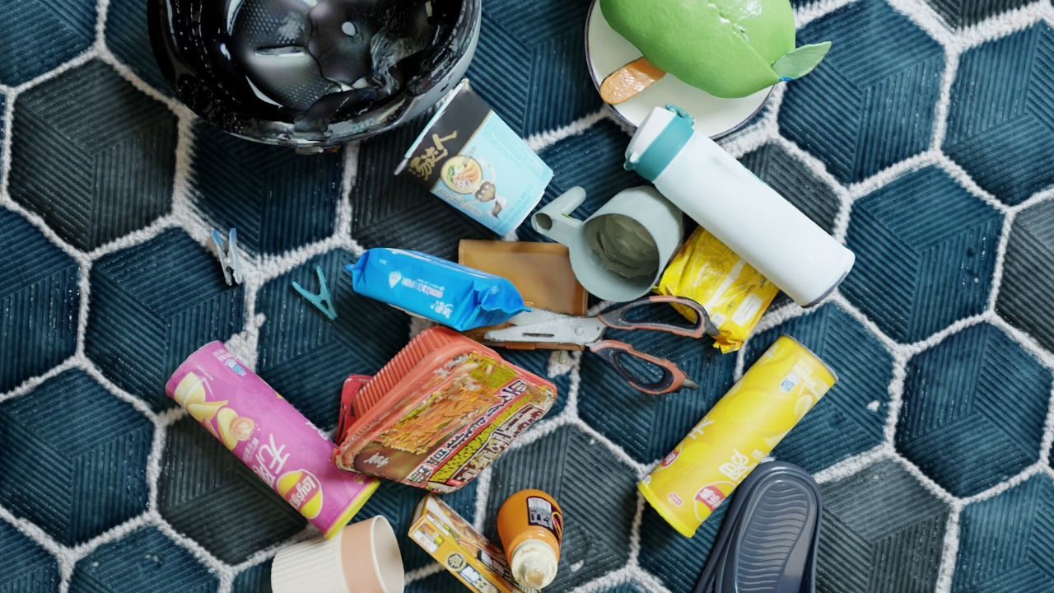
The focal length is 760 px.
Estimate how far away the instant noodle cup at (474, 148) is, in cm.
70.4
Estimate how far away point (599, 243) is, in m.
0.660
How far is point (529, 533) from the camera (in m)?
0.676
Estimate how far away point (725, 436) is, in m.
0.710
